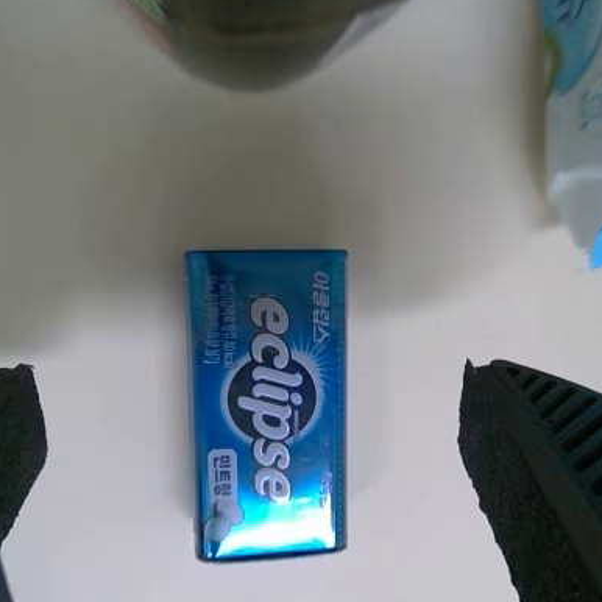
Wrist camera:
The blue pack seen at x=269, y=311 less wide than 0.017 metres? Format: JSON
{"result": false}

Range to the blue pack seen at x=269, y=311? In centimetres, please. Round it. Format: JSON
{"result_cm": 15}

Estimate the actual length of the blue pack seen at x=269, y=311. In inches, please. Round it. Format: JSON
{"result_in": 3}

